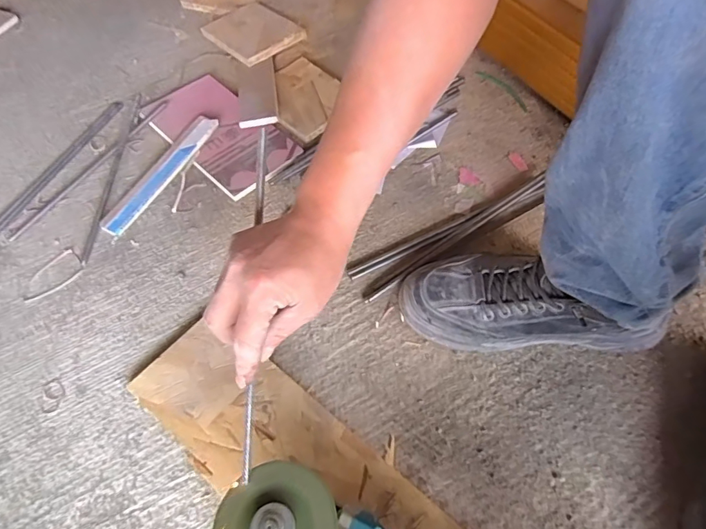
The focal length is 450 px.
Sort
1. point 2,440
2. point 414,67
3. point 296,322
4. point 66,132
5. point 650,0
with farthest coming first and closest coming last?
point 66,132, point 2,440, point 296,322, point 414,67, point 650,0

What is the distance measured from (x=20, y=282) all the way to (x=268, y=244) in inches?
15.18

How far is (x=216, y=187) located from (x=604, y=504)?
21.24 inches

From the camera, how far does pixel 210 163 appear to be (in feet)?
1.956

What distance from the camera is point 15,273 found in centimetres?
53.3

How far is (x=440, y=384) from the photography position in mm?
449

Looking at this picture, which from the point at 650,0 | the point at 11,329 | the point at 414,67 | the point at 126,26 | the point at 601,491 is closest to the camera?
the point at 650,0

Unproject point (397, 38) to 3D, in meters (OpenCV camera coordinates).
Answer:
(0.029, -0.147, 0.292)

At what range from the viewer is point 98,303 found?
0.506 metres

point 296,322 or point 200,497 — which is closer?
point 296,322

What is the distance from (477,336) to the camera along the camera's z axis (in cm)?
44.0

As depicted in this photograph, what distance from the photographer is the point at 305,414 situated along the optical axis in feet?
1.389

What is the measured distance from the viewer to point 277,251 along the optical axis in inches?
12.11

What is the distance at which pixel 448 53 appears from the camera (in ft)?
1.008

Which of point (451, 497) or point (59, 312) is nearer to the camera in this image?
point (451, 497)

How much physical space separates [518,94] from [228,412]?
1.943 feet

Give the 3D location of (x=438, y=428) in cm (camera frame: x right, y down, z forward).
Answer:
(8.2, 15.7, 42.7)

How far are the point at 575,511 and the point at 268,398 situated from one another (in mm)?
293

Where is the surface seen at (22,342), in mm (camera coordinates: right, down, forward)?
(-344, 82, 487)

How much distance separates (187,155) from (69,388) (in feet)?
1.004

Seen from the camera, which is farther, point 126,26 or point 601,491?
point 126,26

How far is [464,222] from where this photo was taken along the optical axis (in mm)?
542

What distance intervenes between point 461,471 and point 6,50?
93.3 centimetres
